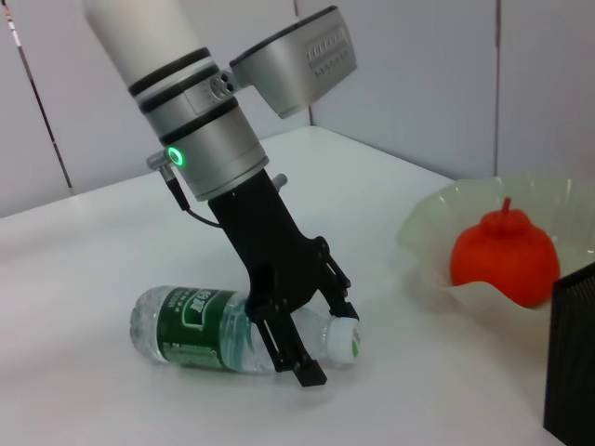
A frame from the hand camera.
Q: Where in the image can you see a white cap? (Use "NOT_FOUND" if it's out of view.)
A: (341, 339)
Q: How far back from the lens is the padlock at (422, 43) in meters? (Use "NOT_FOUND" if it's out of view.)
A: NOT_FOUND
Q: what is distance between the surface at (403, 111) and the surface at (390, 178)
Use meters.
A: 0.10 meters
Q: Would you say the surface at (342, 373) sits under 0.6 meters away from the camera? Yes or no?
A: yes
